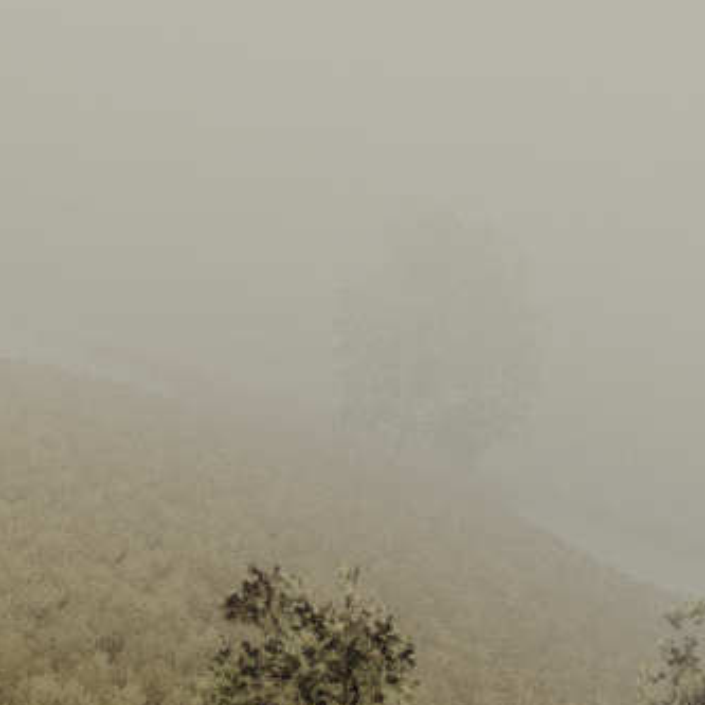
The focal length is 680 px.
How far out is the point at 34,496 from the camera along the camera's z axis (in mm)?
16993

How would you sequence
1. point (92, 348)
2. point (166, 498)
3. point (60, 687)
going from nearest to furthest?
point (60, 687) < point (166, 498) < point (92, 348)

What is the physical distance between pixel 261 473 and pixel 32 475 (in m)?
10.9

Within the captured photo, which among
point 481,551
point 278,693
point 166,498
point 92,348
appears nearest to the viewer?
point 278,693

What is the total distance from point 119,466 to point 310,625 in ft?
48.7

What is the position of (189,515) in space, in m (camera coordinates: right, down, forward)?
(-4.45, 4.26, 19.87)

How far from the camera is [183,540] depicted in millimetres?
17987

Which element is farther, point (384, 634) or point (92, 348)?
point (92, 348)

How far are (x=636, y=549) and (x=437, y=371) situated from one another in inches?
900

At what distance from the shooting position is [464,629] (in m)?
18.8

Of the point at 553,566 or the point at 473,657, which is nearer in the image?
the point at 473,657

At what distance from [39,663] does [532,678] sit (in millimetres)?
11171

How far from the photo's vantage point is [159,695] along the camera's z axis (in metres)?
11.2

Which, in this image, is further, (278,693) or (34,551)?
(34,551)

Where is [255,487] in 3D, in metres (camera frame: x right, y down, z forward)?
(-3.38, 4.49, 25.11)

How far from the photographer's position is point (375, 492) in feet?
107

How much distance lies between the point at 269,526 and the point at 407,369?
2469 cm

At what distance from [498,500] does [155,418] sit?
2539cm
